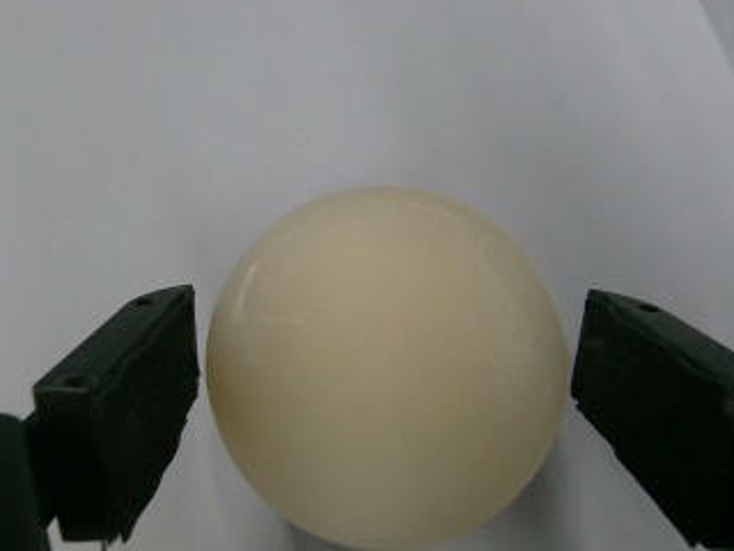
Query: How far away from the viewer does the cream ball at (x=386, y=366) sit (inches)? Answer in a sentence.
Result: The cream ball at (x=386, y=366) sits 2.9 inches from the camera.
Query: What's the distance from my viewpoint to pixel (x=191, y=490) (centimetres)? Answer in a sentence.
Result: The distance from the camera to pixel (x=191, y=490) is 11.5 centimetres.
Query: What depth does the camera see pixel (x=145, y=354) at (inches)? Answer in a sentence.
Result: The range from the camera to pixel (x=145, y=354) is 2.8 inches.
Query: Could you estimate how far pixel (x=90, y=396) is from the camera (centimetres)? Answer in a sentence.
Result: In camera coordinates, pixel (x=90, y=396) has a depth of 5.9 centimetres.
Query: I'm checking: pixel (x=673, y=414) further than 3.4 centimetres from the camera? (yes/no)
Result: yes
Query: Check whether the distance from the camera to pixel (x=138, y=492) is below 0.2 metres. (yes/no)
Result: yes
